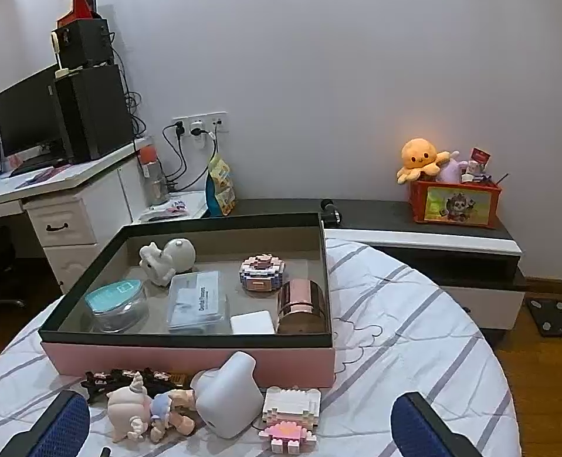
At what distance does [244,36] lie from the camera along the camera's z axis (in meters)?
1.280

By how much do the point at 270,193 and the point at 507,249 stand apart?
38.21 inches

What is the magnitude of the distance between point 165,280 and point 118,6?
1460 millimetres

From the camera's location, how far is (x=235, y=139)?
1.475m

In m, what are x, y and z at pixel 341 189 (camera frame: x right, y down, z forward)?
(0.249, -0.166, 1.486)

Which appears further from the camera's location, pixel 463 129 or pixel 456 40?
pixel 463 129

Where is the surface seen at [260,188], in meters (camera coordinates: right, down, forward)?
(-0.087, -0.172, 1.551)

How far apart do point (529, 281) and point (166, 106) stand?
6.049 ft

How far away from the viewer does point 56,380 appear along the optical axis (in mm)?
294

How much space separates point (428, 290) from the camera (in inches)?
15.52

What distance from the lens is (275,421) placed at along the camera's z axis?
0.781ft

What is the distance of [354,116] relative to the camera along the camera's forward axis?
4.435ft

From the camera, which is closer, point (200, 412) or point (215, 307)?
point (200, 412)

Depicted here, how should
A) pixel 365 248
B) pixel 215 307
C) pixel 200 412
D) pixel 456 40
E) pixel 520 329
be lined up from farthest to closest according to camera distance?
pixel 520 329
pixel 456 40
pixel 365 248
pixel 215 307
pixel 200 412

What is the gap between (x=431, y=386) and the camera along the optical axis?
10.60 inches

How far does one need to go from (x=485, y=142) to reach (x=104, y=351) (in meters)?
1.483

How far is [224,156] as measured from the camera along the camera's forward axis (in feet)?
4.971

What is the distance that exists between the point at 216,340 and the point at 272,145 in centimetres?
126.6

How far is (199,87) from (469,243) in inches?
46.25

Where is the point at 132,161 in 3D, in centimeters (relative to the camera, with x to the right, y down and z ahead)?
(-60.0, -29.4, 139.3)

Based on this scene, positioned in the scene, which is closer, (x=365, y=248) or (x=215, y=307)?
(x=215, y=307)

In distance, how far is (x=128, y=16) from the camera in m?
1.282

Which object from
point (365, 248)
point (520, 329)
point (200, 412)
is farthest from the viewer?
point (520, 329)
